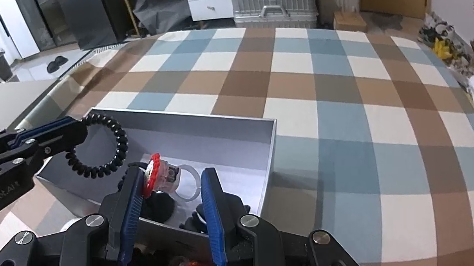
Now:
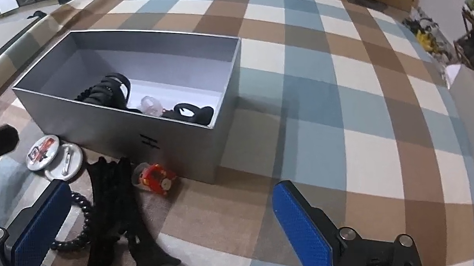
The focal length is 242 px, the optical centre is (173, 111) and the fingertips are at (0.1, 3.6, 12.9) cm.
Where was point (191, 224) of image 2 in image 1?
out of view
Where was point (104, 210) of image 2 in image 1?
out of view
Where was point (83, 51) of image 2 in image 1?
[108, 128]
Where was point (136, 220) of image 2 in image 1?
out of view
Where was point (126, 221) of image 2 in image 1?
out of view
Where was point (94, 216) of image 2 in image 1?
out of view
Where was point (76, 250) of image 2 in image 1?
out of view
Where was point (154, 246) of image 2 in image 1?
out of view
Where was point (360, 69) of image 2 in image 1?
[394, 117]
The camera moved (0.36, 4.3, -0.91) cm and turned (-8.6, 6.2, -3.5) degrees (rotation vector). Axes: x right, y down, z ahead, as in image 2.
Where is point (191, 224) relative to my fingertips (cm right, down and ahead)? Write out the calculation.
Match in image 1: out of view, so can't triangulate
Depth by eye ≈ 15.0 cm
Right of the camera ≈ 1.2 cm
Down from the camera ≈ 7.6 cm
Offset = (right, down, depth) − fingertips = (1.2, 7.6, 15.0) − (0.1, 3.6, 12.9) = (1.1, 4.0, 2.1) cm
Between the fingers? no
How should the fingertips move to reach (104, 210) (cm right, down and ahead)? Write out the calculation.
Match in image 1: out of view, so can't triangulate
Depth by eye ≈ 15.3 cm
Right of the camera ≈ -4.8 cm
Down from the camera ≈ 6.9 cm
Offset = (right, down, depth) − fingertips = (-4.8, 6.9, 15.3) − (0.1, 3.6, 12.9) = (-4.9, 3.3, 2.4) cm
Between the fingers? no
